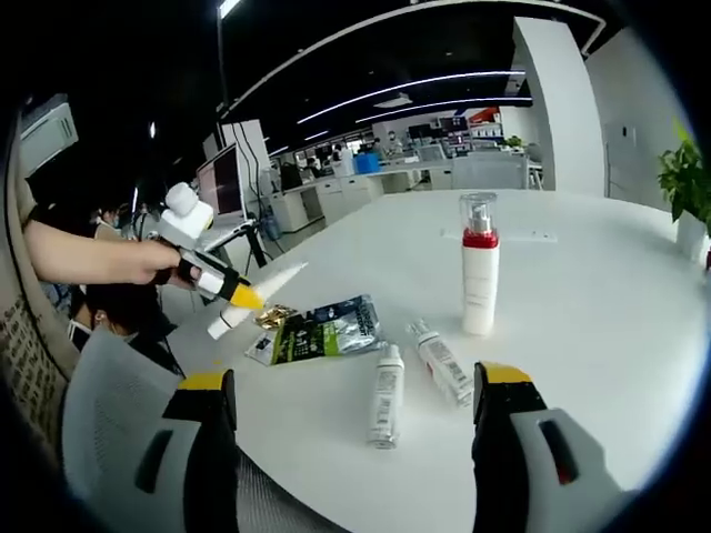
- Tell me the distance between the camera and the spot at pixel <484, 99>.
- 3.72 m.
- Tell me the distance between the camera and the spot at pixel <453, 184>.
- 1.14 m.
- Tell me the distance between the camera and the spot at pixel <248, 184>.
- 3.86 m.
